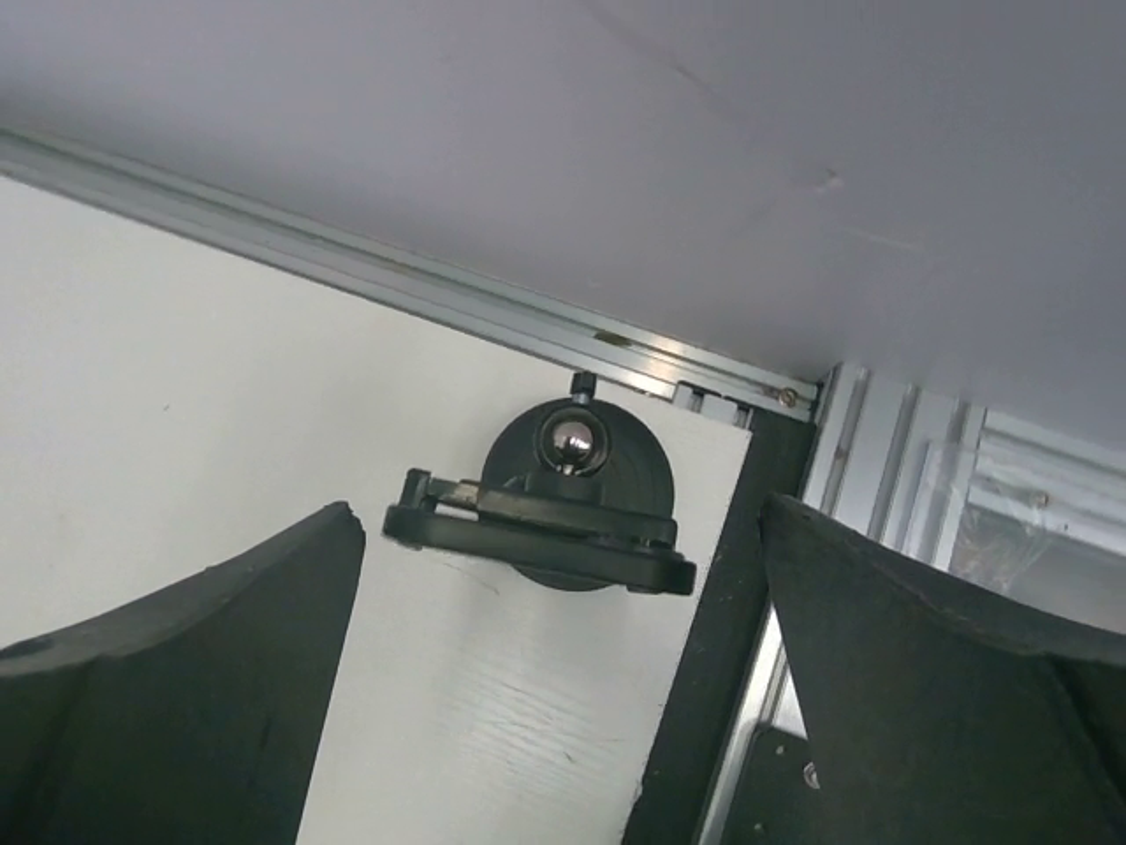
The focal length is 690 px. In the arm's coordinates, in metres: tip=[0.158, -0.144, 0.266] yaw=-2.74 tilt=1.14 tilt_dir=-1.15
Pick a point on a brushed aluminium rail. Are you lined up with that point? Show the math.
Brushed aluminium rail: pixel (352, 264)
Where the gripper would land, going straight down: (569, 541)
Error right in the image ≈ -0.151 m
Error up in the image ≈ 0.203 m
Image right, in the arm's axes = (cos(yaw), sin(yaw)) = (cos(-2.74), sin(-2.74)) = (-0.920, -0.391)
Image up, in the arm's axes = (-sin(yaw), cos(yaw)) = (0.391, -0.920)
Move = error right × image right + error up × image up = -0.151 × (-0.920, -0.391) + 0.203 × (0.391, -0.920) = (0.218, -0.128) m
New position = tip + move = (0.158, -0.144) + (0.218, -0.128) = (0.376, -0.272) m
Distance to move = √(0.218² + (-0.128)²) = 0.253 m
Lined up (within 0.02 m)? 0.253 ≥ 0.02, so no
